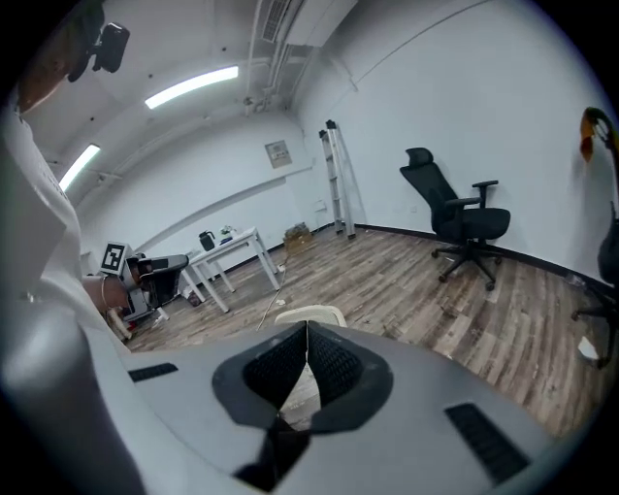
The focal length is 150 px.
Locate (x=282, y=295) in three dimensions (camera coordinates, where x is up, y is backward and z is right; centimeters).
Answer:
(-54.2, -159.3, -30.1)

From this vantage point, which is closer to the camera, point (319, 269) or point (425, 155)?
point (425, 155)

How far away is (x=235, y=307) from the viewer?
1666mm

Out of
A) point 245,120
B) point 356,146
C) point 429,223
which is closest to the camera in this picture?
point 429,223

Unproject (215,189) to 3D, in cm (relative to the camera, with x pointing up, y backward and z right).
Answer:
(116.1, -253.3, -186.3)

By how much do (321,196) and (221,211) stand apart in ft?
7.37

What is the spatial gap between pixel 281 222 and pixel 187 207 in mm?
2015

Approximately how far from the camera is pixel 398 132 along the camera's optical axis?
1.25 meters

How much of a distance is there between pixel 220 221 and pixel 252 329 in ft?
7.80

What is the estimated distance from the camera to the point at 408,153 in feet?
3.32

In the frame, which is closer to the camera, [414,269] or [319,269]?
[414,269]

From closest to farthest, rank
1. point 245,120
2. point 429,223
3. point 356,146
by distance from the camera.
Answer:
point 429,223 < point 356,146 < point 245,120

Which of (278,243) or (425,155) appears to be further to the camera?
(278,243)

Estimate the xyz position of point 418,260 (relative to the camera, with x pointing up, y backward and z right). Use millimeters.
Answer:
(-129, -1290, 1107)

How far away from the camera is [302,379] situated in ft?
2.31

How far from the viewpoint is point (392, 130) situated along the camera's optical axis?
1.30 metres

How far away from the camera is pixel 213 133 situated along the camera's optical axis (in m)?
2.22

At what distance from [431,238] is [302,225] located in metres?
2.36

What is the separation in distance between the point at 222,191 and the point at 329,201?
89.65 inches

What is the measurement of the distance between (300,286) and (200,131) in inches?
138.75

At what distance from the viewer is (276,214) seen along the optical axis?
10.356 feet

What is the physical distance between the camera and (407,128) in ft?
3.75

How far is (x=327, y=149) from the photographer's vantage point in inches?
90.25
